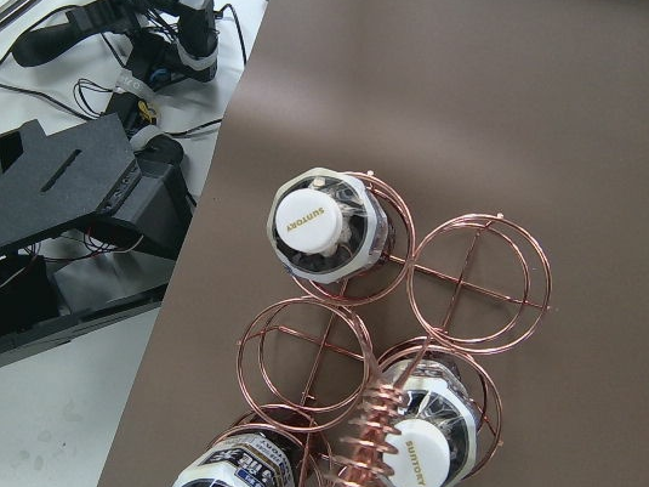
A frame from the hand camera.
[request] Compute the depth of the surface at (63, 44) in camera coordinates. Measure in centimetres.
[reply] ~58.8 cm
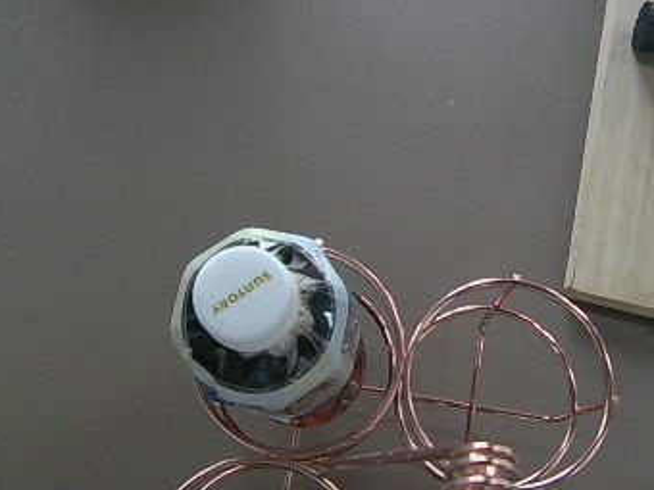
[request] Compute the depth of the surface at (604, 414) in camera coordinates. Measure in centimetres.
[reply] ~49.5 cm
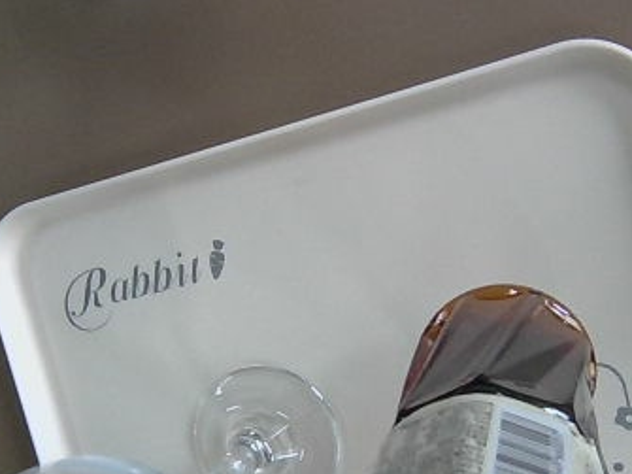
[request] Compute the depth of the surface at (544, 418) in camera coordinates. Measure in centimetres.
[reply] ~18.6 cm
